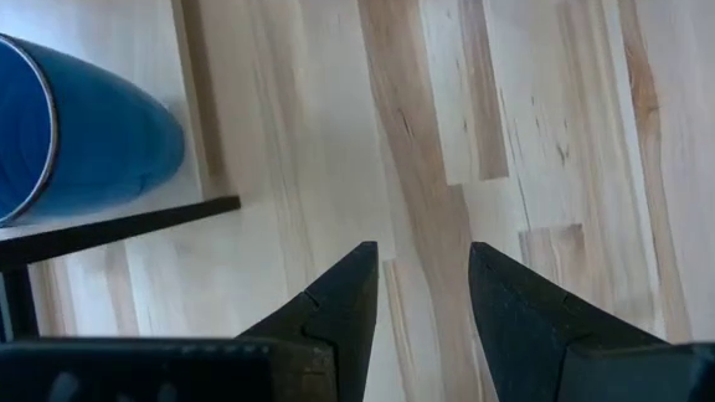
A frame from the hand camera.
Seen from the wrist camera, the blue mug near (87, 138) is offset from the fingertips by 14.9 centimetres to the left.
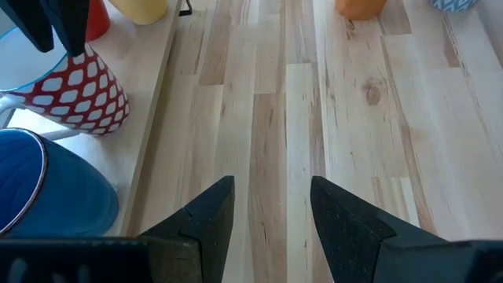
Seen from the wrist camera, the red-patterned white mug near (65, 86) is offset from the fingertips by 17.3 centimetres to the left.
